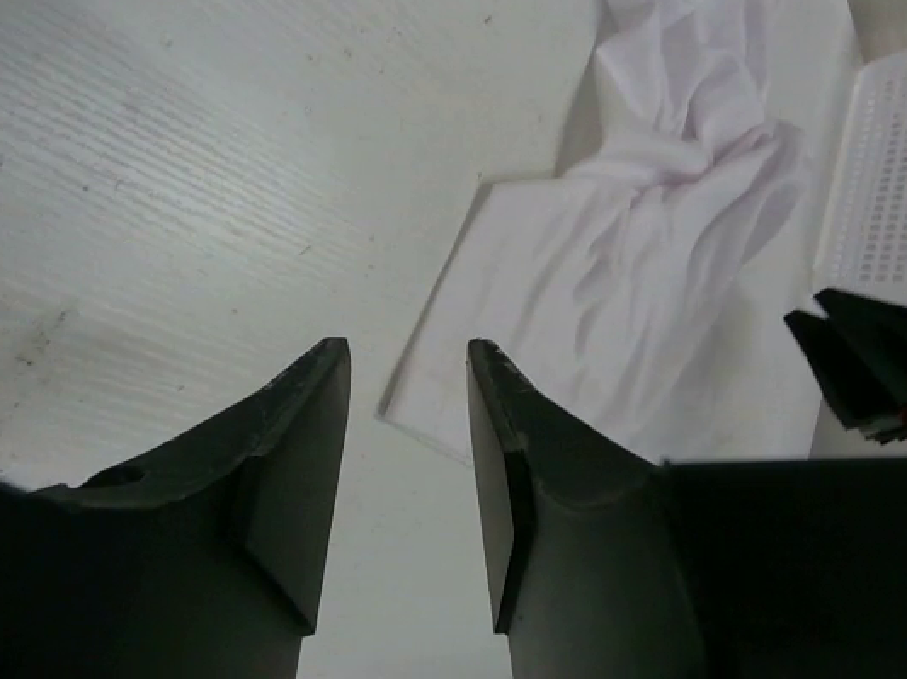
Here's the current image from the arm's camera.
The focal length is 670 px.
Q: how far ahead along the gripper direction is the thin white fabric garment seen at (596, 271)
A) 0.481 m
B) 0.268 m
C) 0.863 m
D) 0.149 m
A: D
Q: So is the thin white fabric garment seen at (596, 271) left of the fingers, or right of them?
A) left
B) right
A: B
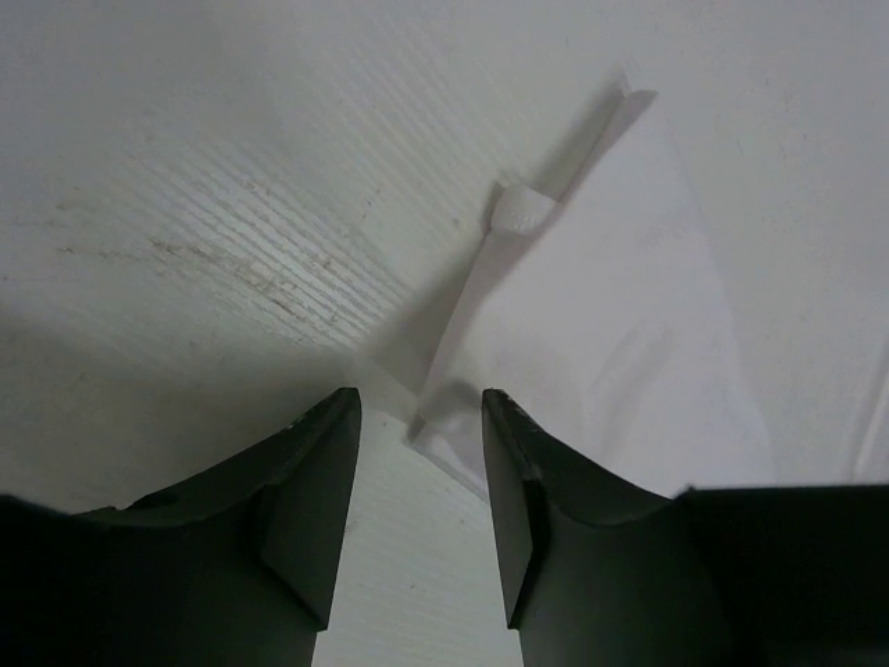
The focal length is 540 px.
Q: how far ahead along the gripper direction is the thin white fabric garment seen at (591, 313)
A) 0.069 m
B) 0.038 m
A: A
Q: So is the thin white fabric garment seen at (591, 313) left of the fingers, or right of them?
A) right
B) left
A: A
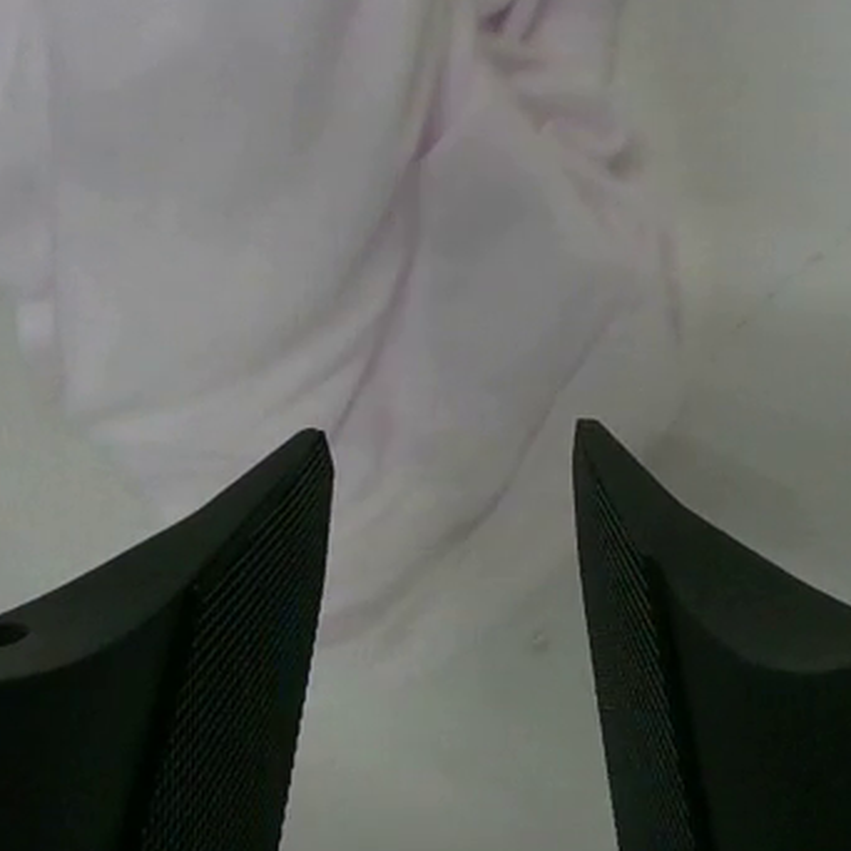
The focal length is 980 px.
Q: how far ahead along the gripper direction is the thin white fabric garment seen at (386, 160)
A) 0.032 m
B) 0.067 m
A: B
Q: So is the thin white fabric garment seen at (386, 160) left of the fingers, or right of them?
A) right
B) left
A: B
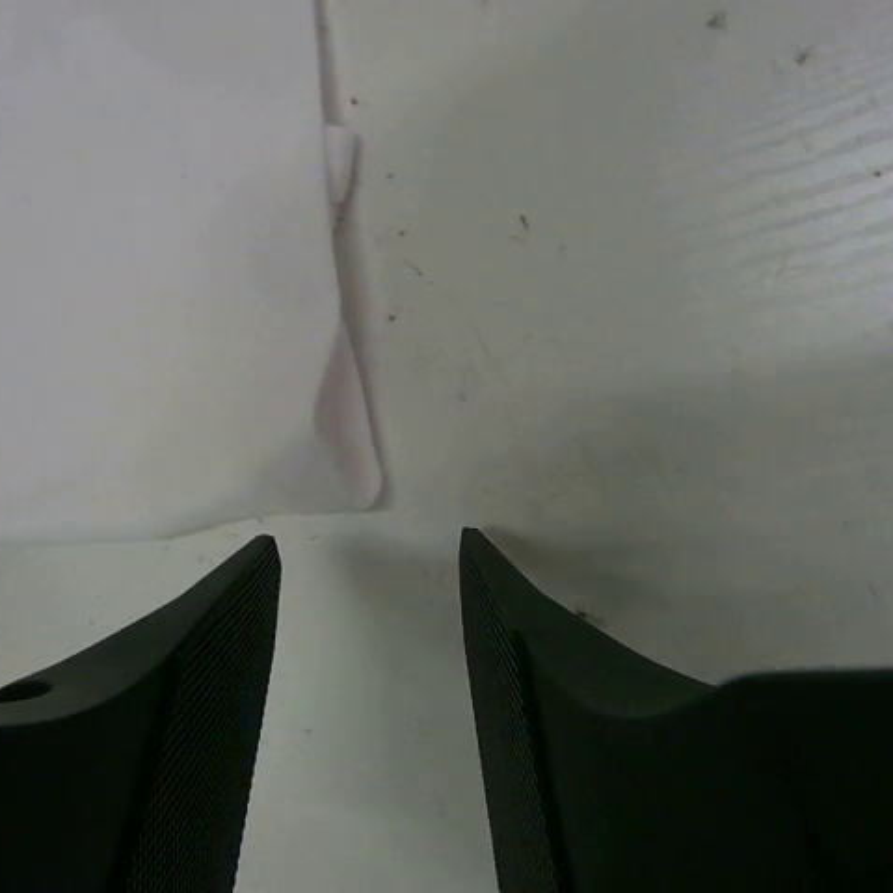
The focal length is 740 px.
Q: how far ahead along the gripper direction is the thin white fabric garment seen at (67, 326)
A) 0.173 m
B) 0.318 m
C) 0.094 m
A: C
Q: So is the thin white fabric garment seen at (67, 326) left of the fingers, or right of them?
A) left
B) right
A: A
